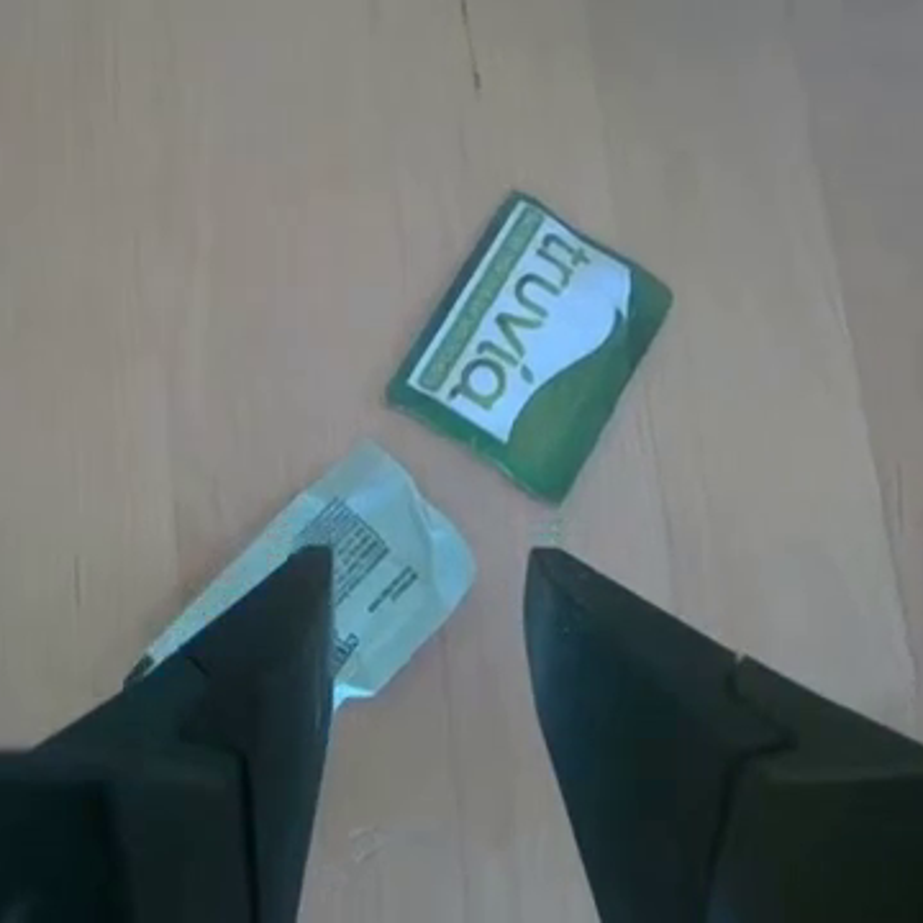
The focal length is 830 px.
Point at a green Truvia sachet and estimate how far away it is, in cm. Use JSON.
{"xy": [516, 370], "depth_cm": 16.0}
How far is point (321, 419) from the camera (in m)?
0.16
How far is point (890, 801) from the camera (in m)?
0.04
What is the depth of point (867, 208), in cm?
17.8
